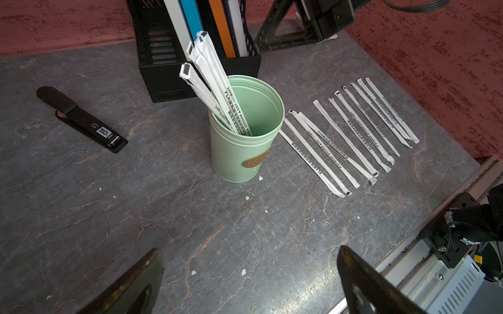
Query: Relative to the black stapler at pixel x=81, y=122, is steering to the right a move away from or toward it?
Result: away from
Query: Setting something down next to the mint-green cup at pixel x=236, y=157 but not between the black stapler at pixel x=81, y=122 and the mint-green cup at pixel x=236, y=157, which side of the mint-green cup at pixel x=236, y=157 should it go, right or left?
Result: right
